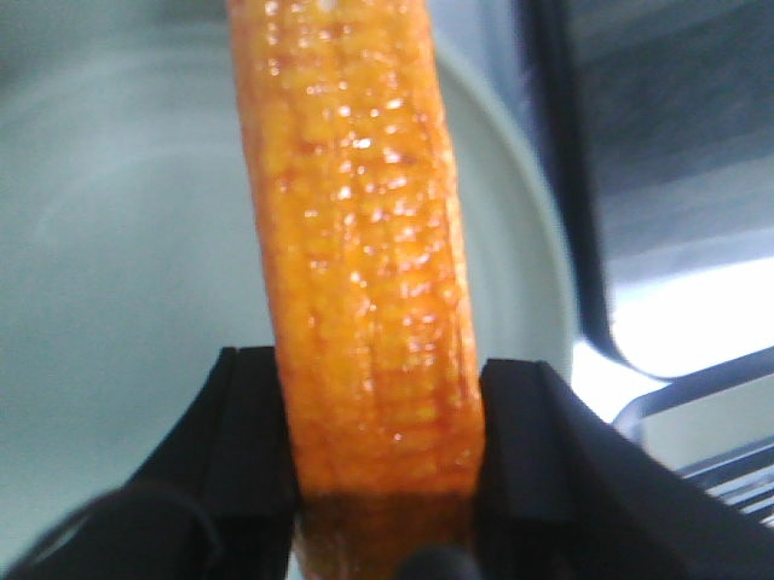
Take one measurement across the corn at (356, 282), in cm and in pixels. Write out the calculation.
Actual size ≈ 2.9 cm
Edge pixels: (269, 294), (464, 268)
Apparent size = √((464 - 269)² + (294 - 268)²) = 197 px
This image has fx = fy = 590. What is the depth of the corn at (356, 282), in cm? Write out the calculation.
Distance from the camera = focal length · actual size / apparent size = 590 · 2.9 / 197 = 8.7 cm
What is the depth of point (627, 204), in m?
0.151
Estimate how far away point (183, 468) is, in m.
0.079
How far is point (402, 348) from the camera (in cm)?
8.3
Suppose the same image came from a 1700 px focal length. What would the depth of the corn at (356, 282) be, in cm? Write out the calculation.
Distance from the camera = focal length · actual size / apparent size = 1700 · 2.9 / 197 = 25.0 cm
